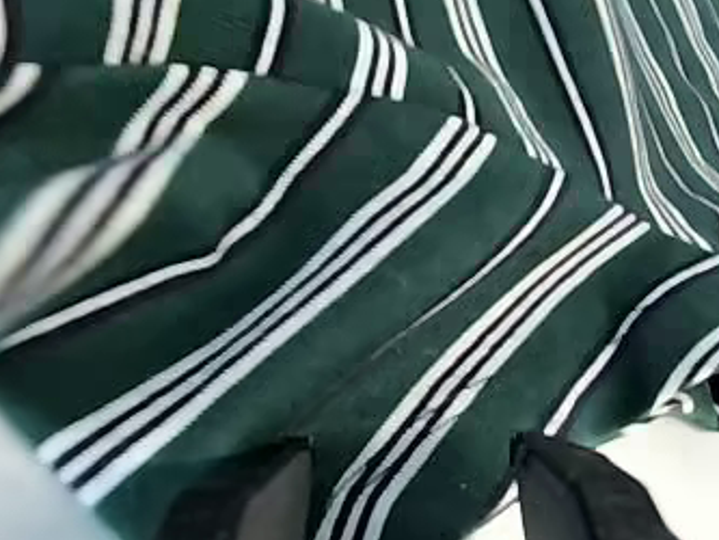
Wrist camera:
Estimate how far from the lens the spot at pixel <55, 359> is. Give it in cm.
Somewhere near 10 centimetres.
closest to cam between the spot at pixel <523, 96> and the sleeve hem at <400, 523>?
I'd say the sleeve hem at <400, 523>.
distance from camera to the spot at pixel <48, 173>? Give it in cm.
Roughly 11 centimetres from the viewpoint.
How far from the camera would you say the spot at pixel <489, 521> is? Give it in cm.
The camera is 11 centimetres from the spot at pixel <489, 521>.
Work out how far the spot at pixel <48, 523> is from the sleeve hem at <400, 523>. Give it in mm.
Close to 52 millimetres.
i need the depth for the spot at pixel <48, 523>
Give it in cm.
The spot at pixel <48, 523> sits about 9 centimetres away.
